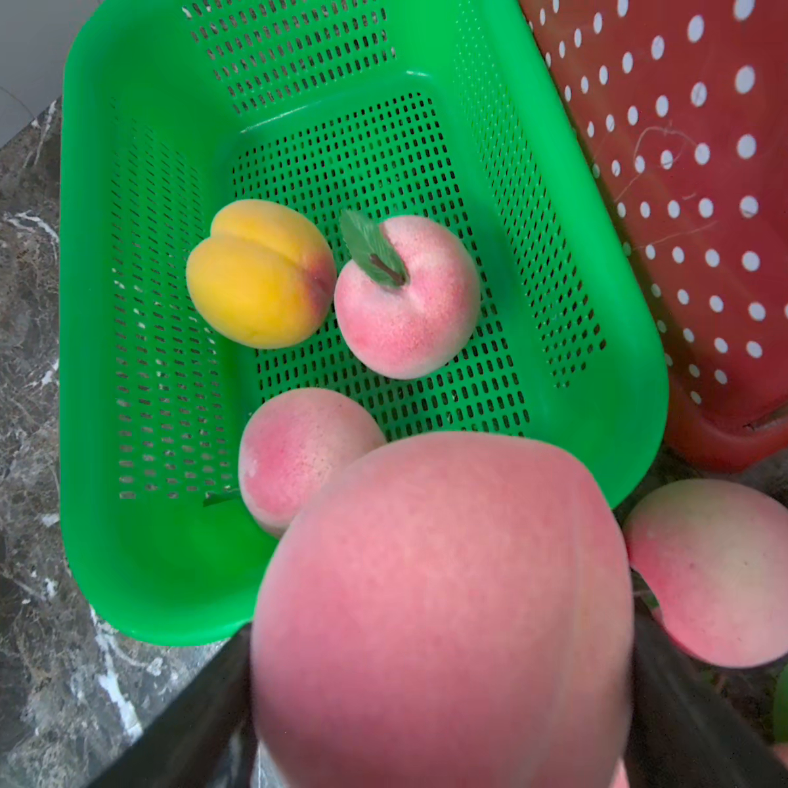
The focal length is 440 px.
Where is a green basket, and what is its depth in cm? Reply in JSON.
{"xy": [383, 108], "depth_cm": 34.9}
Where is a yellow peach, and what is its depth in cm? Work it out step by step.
Pixel: (261, 274)
Opposite edges: (225, 336), (303, 216)
Span in pixels = sqrt((303 - 225)^2 + (336 - 216)^2) = 143 px
Real span ≈ 7.8 cm
Distance = focal length * real span / span in pixels = 440 * 7.8 / 143 = 24.0 cm
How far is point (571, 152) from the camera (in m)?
0.204
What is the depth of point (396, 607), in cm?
6.9
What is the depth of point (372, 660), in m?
0.067
